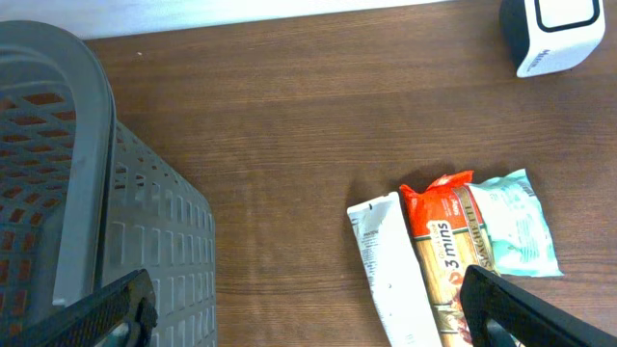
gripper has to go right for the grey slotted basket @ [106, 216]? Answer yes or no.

no

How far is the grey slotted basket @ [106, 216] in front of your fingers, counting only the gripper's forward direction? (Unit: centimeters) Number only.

5.3

